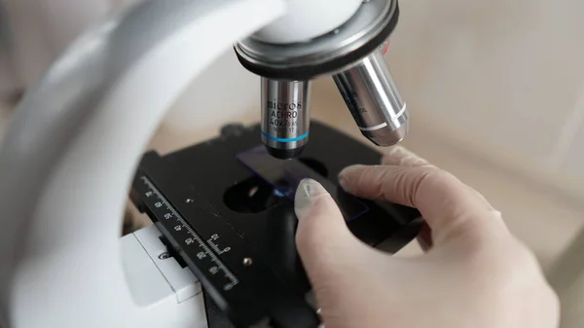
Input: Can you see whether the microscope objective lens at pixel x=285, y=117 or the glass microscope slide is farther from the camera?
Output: the glass microscope slide
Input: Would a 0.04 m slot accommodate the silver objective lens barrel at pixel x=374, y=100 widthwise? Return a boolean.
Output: true
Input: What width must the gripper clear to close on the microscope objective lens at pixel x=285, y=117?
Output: 0.019 m
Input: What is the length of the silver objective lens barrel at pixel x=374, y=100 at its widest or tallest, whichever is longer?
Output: 0.036 m
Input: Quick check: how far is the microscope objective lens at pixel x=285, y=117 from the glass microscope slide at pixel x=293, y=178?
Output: 0.064 m
